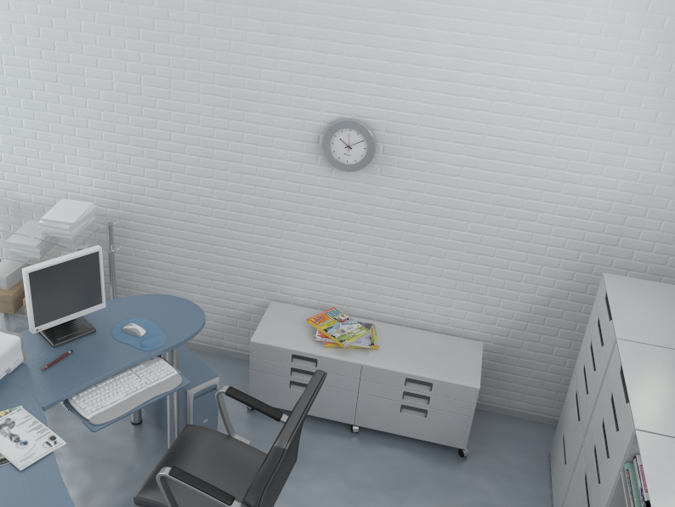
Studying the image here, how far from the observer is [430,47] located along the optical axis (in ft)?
11.9

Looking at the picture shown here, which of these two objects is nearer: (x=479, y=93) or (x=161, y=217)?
(x=479, y=93)

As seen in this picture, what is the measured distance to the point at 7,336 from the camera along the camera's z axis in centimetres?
320

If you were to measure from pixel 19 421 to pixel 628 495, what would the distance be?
230cm

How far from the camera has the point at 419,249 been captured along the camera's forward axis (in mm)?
4121

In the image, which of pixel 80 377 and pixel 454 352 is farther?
pixel 454 352

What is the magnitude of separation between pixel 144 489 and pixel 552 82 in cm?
259

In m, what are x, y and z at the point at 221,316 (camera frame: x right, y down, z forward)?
(-0.71, 0.38, 4.61)

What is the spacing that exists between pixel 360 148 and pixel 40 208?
6.43 ft

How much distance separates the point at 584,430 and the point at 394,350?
106 centimetres

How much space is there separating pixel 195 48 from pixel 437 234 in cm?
160

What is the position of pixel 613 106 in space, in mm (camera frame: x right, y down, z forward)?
(1288, -686, 3573)

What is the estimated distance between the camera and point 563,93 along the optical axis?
141 inches

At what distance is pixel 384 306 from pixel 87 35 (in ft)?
7.22

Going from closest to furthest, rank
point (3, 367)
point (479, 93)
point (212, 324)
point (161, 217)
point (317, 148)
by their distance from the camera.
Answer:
point (3, 367)
point (479, 93)
point (317, 148)
point (161, 217)
point (212, 324)

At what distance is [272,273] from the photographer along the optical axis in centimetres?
439

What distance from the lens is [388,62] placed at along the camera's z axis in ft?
12.1

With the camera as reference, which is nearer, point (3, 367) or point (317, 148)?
point (3, 367)

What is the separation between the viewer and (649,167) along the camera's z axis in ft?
12.0

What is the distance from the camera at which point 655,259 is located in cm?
387

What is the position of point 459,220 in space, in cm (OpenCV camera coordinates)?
(64, -17, 400)

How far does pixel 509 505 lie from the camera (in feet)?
12.7

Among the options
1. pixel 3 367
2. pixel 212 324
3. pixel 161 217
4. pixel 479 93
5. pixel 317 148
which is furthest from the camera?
pixel 212 324
